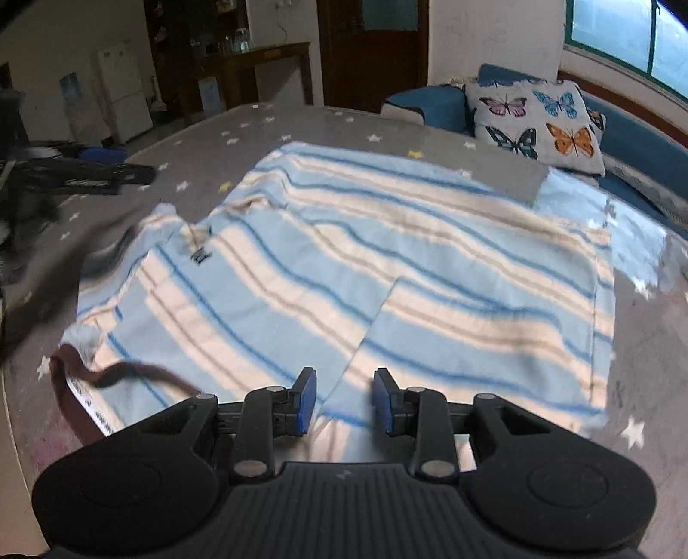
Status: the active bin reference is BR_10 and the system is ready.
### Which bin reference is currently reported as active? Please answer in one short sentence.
The active bin reference is BR_10.

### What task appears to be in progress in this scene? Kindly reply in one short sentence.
The robot appears to be handling or folding a piece of clothing on a table.

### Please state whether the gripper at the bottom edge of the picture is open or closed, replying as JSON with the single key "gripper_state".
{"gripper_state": "open"}

### what is distance of the brown strap at pixel (112, 374) to the camera
I need it in cm. A rough figure will do.
Close to 17 cm.

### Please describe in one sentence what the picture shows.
A blue and cream striped cloth item lies on a grey star-patterned table before an open black gripper, with another dark gripper at the left and a butterfly-print cushion on blue seating in the background.

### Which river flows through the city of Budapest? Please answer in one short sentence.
The Danube flows through Budapest.

